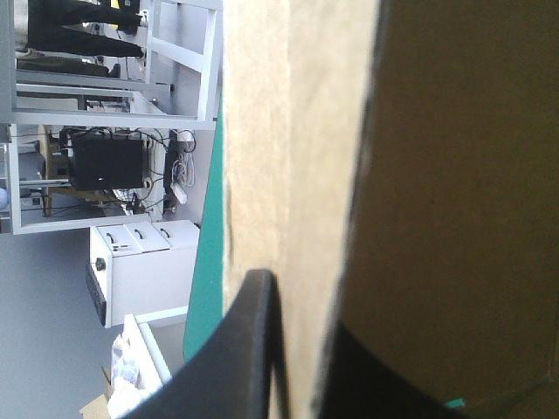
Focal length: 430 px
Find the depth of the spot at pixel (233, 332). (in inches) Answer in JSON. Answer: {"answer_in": 3.3}
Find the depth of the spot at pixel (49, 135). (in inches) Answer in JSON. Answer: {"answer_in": 103.9}
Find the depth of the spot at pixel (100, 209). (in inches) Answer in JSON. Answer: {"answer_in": 112.0}
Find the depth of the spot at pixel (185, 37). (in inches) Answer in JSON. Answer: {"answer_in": 92.2}
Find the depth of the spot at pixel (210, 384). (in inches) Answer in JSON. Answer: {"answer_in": 2.7}
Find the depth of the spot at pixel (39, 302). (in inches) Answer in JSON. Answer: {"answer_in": 103.5}
